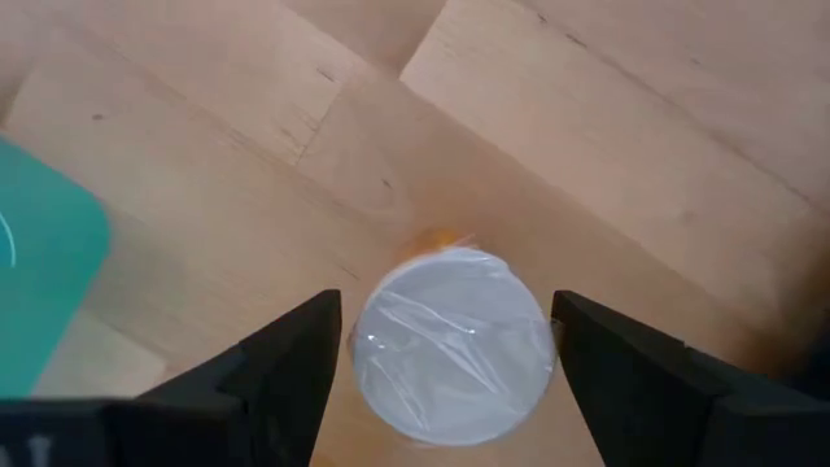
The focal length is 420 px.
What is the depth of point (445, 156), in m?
0.154
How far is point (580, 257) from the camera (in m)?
0.157
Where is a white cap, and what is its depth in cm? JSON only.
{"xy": [451, 350], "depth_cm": 9.3}
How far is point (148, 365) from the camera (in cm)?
17.0
